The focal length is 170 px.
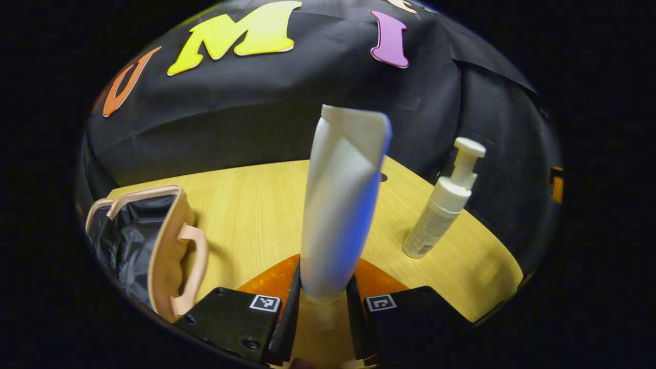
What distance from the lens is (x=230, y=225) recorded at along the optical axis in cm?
22.7

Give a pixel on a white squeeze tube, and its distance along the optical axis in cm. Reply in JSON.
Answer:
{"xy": [341, 205], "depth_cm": 6.2}

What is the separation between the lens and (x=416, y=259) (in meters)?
0.192

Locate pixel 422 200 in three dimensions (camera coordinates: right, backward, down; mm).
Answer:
(218, -326, 36)

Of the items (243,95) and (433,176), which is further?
(433,176)

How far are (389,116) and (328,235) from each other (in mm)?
458

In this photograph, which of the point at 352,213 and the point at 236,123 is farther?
the point at 236,123

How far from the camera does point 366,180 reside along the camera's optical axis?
5.8 cm

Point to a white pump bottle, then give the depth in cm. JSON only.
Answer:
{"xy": [443, 205], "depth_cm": 13.6}

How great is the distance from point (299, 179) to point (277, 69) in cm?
29.3

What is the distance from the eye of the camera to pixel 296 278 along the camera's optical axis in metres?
0.097

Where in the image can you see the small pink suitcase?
[154,241]

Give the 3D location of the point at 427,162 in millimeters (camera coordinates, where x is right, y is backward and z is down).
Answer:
(405, -561, -111)

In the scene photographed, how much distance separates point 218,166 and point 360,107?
0.398 m

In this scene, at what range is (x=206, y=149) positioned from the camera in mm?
301

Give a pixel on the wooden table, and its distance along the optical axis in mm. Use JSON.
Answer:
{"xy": [246, 205], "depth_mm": 273}

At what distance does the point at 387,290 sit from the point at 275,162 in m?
0.389

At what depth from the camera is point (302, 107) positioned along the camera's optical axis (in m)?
0.328

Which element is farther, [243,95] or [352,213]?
[243,95]

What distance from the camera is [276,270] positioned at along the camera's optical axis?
0.105 m

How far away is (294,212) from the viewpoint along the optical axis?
274 millimetres
